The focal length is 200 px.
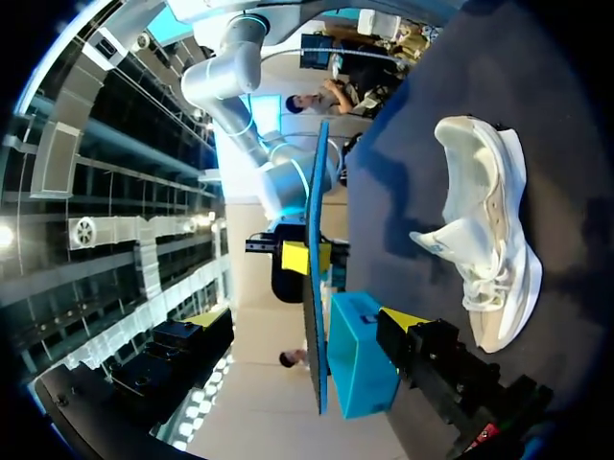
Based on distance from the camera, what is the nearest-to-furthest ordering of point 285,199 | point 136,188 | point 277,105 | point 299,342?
1. point 285,199
2. point 277,105
3. point 299,342
4. point 136,188

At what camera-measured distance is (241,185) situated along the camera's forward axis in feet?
6.56

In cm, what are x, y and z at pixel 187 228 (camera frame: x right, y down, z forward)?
(-358.1, -18.6, 543.0)

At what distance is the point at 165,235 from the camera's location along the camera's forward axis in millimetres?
4427

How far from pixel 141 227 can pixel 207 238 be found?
9.638 feet

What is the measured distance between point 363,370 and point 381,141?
2.185 feet

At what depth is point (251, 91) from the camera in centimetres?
36.6

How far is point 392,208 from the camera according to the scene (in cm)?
54.2

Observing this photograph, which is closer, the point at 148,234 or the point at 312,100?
the point at 312,100

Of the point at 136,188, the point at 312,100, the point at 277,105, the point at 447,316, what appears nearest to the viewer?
the point at 447,316

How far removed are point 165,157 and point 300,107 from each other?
4058 millimetres

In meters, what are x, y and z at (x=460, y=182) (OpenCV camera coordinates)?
(0.191, -0.065, 0.192)

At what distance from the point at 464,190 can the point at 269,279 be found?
2.62 m

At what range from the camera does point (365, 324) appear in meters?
0.47

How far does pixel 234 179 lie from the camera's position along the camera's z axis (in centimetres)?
194.6

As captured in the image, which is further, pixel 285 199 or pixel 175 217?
pixel 175 217

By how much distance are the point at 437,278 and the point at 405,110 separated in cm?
41.5

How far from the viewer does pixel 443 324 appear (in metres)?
0.07

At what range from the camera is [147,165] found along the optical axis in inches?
147.96

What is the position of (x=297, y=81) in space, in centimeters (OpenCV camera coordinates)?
(-9.5, -190.5, 200.5)

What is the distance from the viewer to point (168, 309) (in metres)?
4.21

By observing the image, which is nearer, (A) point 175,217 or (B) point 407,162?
(B) point 407,162

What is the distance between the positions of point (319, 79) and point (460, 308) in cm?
274.7
